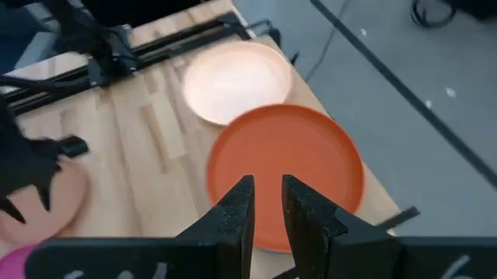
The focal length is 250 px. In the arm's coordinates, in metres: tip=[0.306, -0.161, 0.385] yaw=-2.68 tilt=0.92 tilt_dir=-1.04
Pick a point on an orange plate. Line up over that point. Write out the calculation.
Orange plate: pixel (283, 167)
Going straight down, the gripper lands at: (271, 252)
Offset right in the image ≈ 0.020 m
Offset up in the image ≈ 0.102 m
Image right, in the arm's axes = (cos(yaw), sin(yaw)) = (cos(-2.68), sin(-2.68)) = (-0.895, -0.445)
Image up, in the arm's axes = (-sin(yaw), cos(yaw)) = (0.445, -0.895)
Move = offset right × image right + offset up × image up = 0.020 × (-0.895, -0.445) + 0.102 × (0.445, -0.895) = (0.027, -0.100) m
Target = tip + move = (0.306, -0.161) + (0.027, -0.100) = (0.333, -0.261) m
Length of the move = √(0.027² + (-0.100)²) = 0.104 m
Already lined up (within 0.02 m)? 0.104 ≥ 0.02, so no
